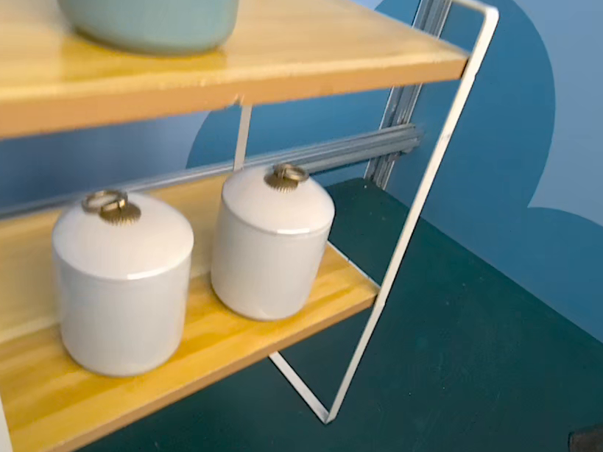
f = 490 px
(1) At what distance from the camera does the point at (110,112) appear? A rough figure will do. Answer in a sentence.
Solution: In this image, the depth of the point at (110,112) is roughly 17 cm.
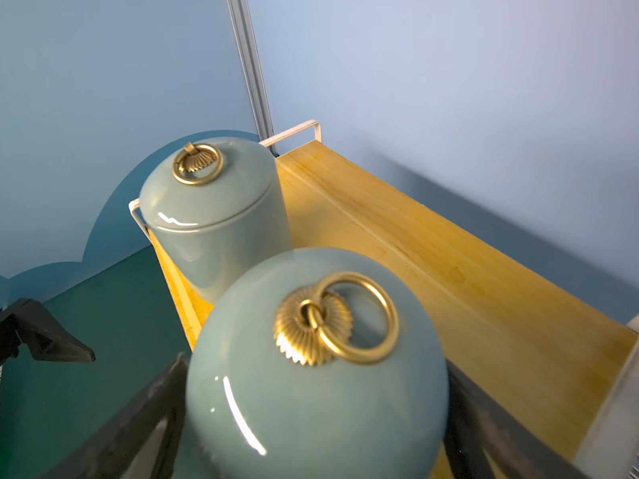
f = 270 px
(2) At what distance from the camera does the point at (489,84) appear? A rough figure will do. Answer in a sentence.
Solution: In this image, the depth of the point at (489,84) is roughly 30 cm.
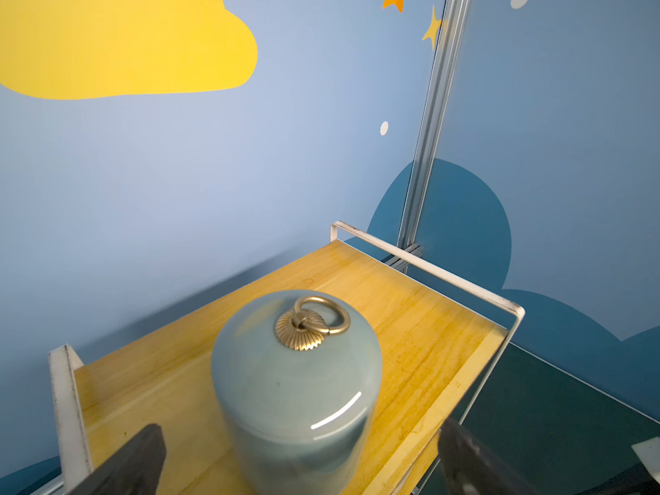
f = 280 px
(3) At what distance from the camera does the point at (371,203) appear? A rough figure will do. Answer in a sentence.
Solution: In this image, the depth of the point at (371,203) is roughly 68 cm.
